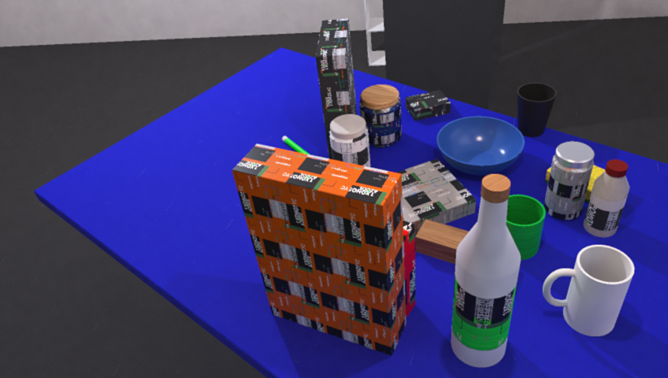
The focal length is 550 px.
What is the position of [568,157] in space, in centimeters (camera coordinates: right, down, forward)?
(37.7, -5.1, 88.5)

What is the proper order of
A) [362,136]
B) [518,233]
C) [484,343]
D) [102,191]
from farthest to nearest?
1. [102,191]
2. [362,136]
3. [518,233]
4. [484,343]

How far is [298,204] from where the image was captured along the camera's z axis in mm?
665

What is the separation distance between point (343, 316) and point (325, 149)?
1.621ft

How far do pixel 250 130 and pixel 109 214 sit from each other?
367 millimetres

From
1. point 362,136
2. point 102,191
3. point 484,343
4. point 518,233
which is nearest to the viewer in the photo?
point 484,343

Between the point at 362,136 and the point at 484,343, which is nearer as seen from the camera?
the point at 484,343

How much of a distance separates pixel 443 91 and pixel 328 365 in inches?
71.95

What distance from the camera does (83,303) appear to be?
74.92 inches

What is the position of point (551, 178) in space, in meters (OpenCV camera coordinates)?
(0.367, -0.018, 0.927)

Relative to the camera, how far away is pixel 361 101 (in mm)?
1132

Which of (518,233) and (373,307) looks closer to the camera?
(373,307)

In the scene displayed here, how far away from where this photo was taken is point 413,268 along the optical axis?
795 millimetres

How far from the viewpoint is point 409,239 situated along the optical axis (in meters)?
0.744

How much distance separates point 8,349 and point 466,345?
1.649 metres

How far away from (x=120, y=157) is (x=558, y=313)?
0.965 m

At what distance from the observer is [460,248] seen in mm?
669

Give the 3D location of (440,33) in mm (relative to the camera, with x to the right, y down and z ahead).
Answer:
(438, -638, 2254)

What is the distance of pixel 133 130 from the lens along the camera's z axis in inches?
108.23

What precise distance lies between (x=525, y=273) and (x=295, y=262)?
15.11 inches

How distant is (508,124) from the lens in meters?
1.100

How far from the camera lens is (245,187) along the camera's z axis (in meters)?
0.690
